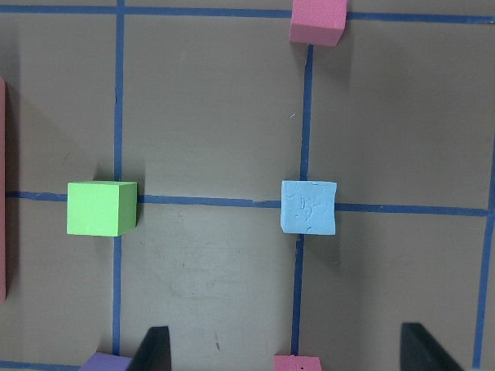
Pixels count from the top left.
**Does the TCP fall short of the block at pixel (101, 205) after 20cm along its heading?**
Yes.

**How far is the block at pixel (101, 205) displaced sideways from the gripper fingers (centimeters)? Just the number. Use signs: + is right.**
-19.0

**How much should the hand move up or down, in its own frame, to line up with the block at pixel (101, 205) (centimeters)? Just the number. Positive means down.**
-1.6

